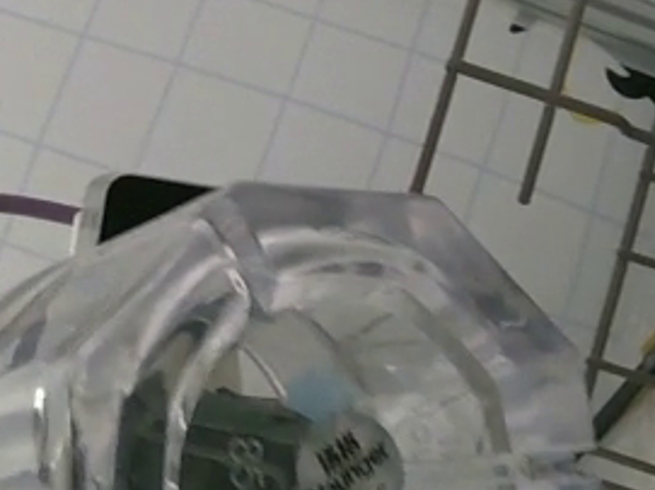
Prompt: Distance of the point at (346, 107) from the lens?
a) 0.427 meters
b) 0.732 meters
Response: b

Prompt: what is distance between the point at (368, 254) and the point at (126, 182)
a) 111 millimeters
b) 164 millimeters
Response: b

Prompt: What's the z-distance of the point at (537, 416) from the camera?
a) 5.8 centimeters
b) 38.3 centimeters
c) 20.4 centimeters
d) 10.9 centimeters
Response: d

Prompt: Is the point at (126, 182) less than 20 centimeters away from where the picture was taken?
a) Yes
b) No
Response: b

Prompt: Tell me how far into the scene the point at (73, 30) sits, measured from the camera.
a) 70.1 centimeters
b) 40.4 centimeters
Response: a

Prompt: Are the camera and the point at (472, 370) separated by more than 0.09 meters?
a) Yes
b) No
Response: a

